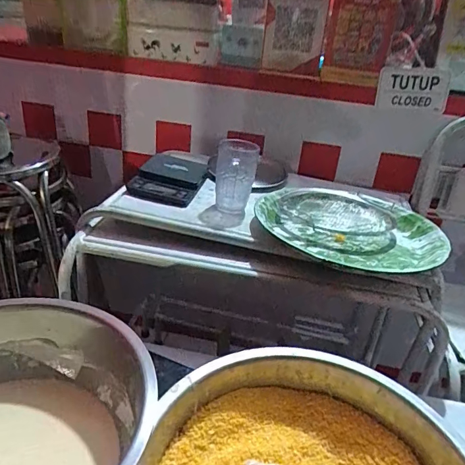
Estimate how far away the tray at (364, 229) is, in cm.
77.9
